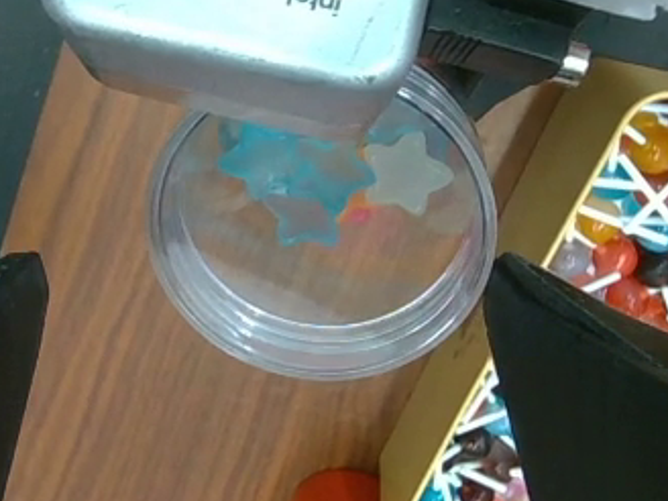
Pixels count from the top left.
> Depth-wise, which is further back, the spot at pixel x=115, y=444 or the spot at pixel x=550, y=381?
spot at pixel x=115, y=444
> Is the spot at pixel x=489, y=475 less than 0.2 metres from the camera? Answer yes or no.
No
> The spot at pixel x=447, y=485 or the spot at pixel x=300, y=341, which one's closer?
spot at pixel x=300, y=341
> Estimate depth: the spot at pixel x=312, y=467. (Unit: metres) Leave out the unit.
0.332
> How far is the spot at pixel x=27, y=451 from where the picture was taken in metres? Leave out the unit.
0.338
